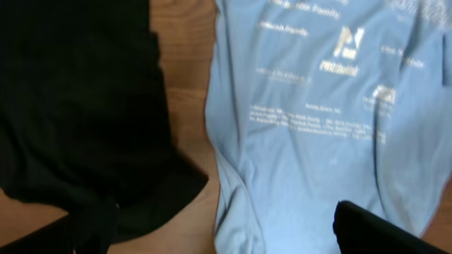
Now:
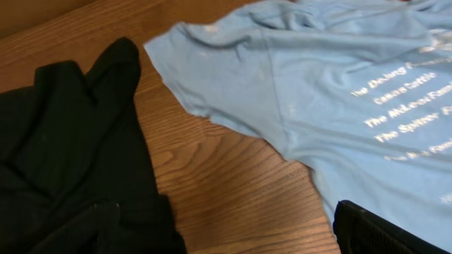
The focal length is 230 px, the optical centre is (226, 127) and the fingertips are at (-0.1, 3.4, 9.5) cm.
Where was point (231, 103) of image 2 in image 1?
out of view
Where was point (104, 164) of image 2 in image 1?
out of view
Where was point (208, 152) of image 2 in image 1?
[206, 10]
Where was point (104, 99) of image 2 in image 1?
out of view
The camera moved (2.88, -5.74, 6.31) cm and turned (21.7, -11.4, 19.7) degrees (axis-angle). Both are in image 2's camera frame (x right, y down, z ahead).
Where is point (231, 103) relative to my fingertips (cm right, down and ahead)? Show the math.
In image 1: out of view, so can't triangulate
Estimated depth ≈ 28.6 cm
Right of the camera = (x - centre x) * depth / focal length = (231 - 226) * 28.6 / 230 = 0.6 cm
Down from the camera = (y - centre y) * depth / focal length = (103 - 127) * 28.6 / 230 = -3.0 cm
Offset = (right, down, depth) - fingertips = (0.6, -3.0, 28.6) - (-0.1, 3.4, 9.5) = (0.7, -6.4, 19.1) cm
Between the fingers? no
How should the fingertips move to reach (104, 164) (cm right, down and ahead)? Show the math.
In image 1: out of view, so can't triangulate
Estimated depth ≈ 29.0 cm
Right of the camera = (x - centre x) * depth / focal length = (104 - 226) * 29.0 / 230 = -15.4 cm
Down from the camera = (y - centre y) * depth / focal length = (164 - 127) * 29.0 / 230 = 4.7 cm
Offset = (right, down, depth) - fingertips = (-15.4, 4.7, 29.0) - (-0.1, 3.4, 9.5) = (-15.3, 1.3, 19.5) cm
Between the fingers? no
